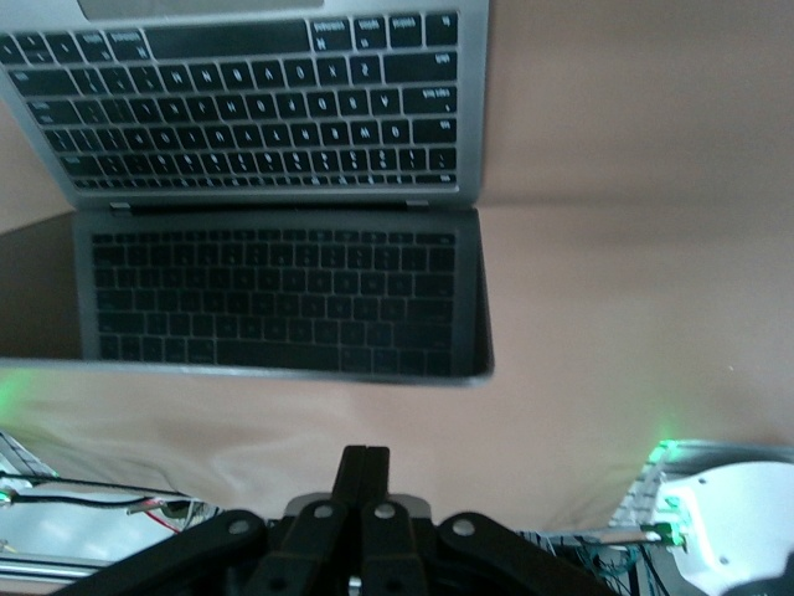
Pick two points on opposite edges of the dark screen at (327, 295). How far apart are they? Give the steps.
Actual size ≈ 20.7 cm
Edge pixels: (78, 295), (485, 295)
Size in pixels = 485 - 78 = 407 px
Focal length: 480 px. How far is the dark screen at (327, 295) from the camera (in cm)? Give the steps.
Depth = focal length × actual size / size in pixels = 480 × 20.7 / 407 = 24.4 cm
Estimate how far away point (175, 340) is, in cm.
20.6
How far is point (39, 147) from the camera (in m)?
0.321
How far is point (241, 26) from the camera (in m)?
0.257
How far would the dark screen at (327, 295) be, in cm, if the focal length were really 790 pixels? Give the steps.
Depth = focal length × actual size / size in pixels = 790 × 20.7 / 407 = 40.2 cm
